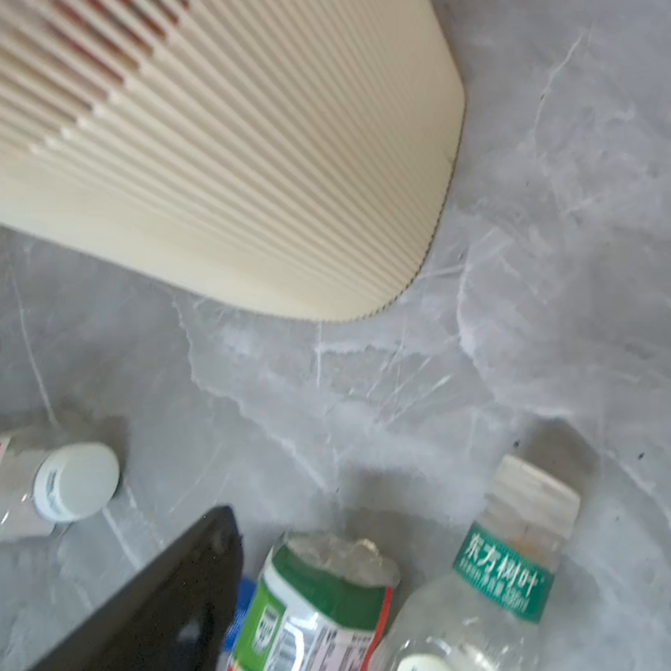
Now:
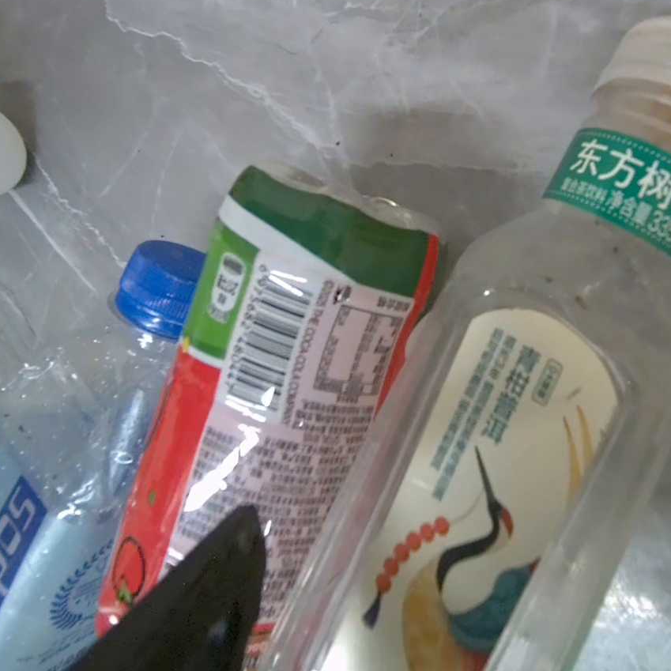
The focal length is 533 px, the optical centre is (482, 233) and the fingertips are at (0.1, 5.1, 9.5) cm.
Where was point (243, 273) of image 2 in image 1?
[275, 621]
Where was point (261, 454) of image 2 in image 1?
out of view
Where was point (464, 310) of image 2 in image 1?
[397, 653]
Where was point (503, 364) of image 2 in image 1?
out of view
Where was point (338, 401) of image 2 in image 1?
out of view
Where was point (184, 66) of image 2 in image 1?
[240, 420]
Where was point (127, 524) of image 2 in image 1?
out of view
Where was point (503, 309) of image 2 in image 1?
[418, 654]
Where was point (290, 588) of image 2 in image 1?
out of view
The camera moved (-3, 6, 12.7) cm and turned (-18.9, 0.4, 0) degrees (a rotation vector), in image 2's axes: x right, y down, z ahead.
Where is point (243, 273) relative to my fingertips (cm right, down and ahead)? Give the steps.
In image 1: (275, 621)
Lens distortion: small, but non-square pixels can throw off triangulation
Depth by eye: about 12.3 cm
Right of the camera = (x - centre x) * depth / focal length = (243 - 482) * 12.3 / 533 = -5.5 cm
Down from the camera = (y - centre y) * depth / focal length = (273 - 233) * 12.3 / 533 = 0.9 cm
Offset = (right, down, depth) - fingertips = (-5.5, 0.9, 12.3) - (0.1, 5.1, 9.5) = (-5.6, -4.2, 2.8) cm
Between the fingers? no
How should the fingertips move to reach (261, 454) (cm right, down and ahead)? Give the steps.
In image 1: out of view, so can't triangulate
Depth by eye: about 12.3 cm
Right of the camera: about -5.1 cm
Down from the camera: about 4.8 cm
Offset = (right, down, depth) - fingertips = (-5.1, 4.8, 12.3) - (0.1, 5.1, 9.5) = (-5.2, -0.3, 2.8) cm
Between the fingers? no
